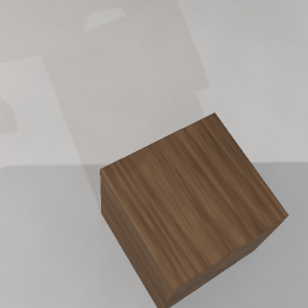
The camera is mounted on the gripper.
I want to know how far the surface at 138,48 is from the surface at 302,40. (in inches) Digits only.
3.8
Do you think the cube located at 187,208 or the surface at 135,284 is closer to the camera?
cube located at 187,208
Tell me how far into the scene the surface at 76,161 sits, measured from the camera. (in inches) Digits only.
9.2
